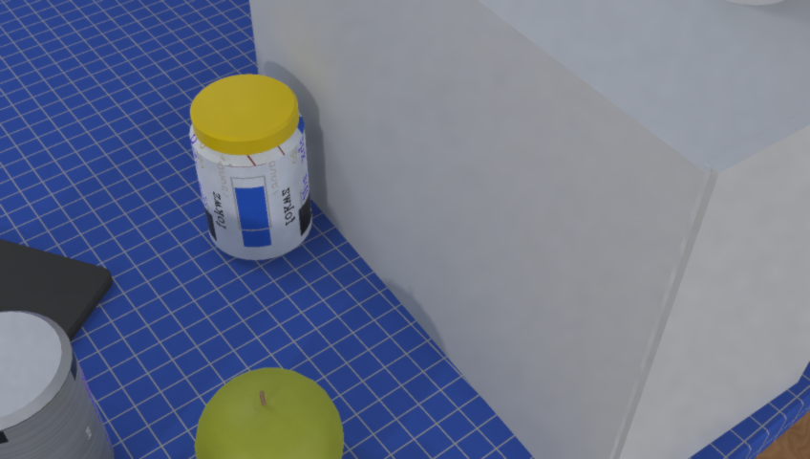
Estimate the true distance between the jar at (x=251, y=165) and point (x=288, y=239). ~0.078 metres
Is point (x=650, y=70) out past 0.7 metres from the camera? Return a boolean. False
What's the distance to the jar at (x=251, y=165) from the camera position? ~0.577 metres
